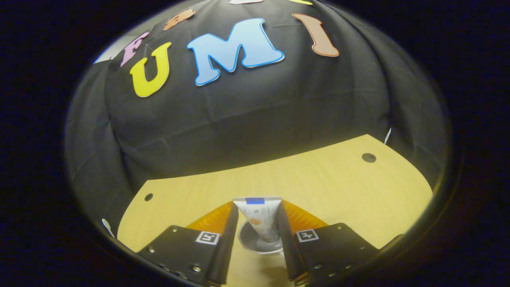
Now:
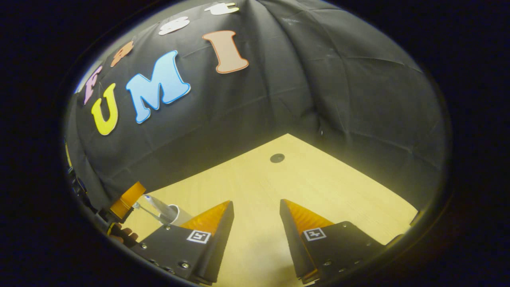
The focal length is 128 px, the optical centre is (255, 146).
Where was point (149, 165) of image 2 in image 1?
[198, 140]
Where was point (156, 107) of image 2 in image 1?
[230, 68]
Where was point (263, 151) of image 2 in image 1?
[350, 147]
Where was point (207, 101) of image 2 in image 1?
[301, 77]
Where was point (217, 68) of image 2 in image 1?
[313, 47]
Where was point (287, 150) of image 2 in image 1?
[376, 151]
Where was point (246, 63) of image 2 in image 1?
[337, 52]
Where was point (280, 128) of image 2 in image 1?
[358, 127]
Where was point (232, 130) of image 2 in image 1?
[319, 117]
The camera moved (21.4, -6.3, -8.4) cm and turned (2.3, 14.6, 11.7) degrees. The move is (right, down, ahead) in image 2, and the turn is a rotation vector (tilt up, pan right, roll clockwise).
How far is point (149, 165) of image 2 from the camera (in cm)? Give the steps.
In image 1: (198, 140)
Lens distortion: too large to triangulate
Estimated depth ≈ 50.8 cm
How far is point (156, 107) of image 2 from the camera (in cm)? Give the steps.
In image 1: (230, 68)
Lens distortion: too large to triangulate
Estimated depth ≈ 42.1 cm
